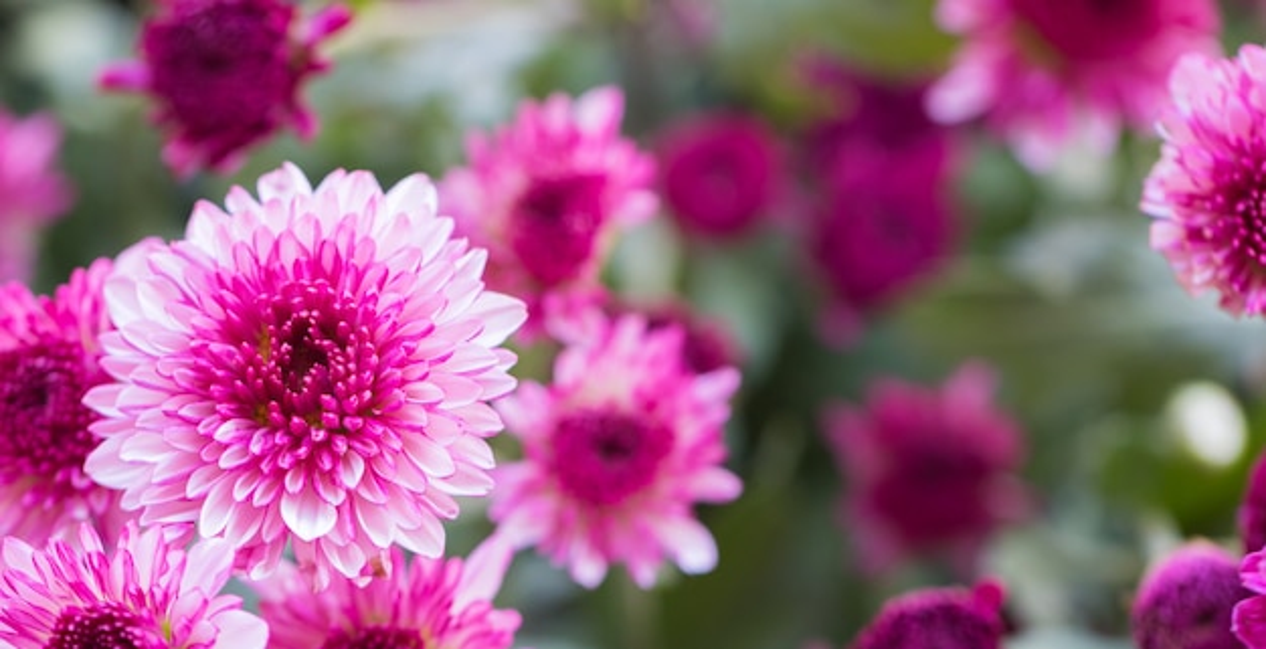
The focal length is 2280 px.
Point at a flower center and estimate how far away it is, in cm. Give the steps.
Position in the image: (607, 455)
Edge pixels: (555, 461), (672, 443)
Size in the image = sqrt((672 - 555)^2 + (461 - 443)^2) = 118 px
Real size: about 1.9 cm
Distance from the camera = focal length * real size / size in the image = 2280 * 1.9 / 118 = 36.7 cm
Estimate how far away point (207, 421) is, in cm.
30.6
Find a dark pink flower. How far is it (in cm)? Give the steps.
Position in the image: (927, 468)
Edge pixels: (856, 538), (993, 403)
Size in the image = sqrt((993 - 856)^2 + (538 - 403)^2) = 192 px
Real size: about 4.3 cm
Distance from the camera = focal length * real size / size in the image = 2280 * 4.3 / 192 = 51.1 cm
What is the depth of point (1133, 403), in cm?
48.8
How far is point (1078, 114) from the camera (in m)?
0.479
